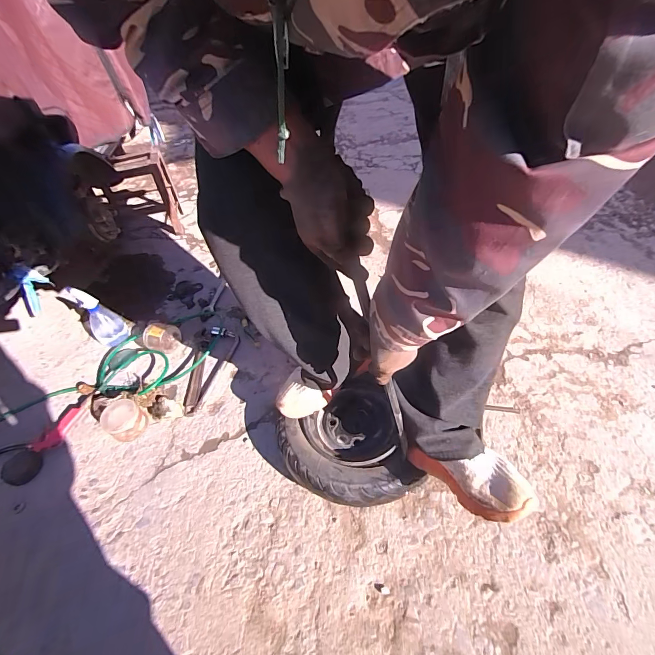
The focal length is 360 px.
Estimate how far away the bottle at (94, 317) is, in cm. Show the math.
Endpoints: (59, 291), (125, 340)
Real span ~ 24.4 cm
Span in pixels = sqrt((125 - 59)**2 + (340 - 291)**2) = 82 px
Depth = focal length * real span / span in pixels = 360 * 24.4 / 82 = 107.1 cm
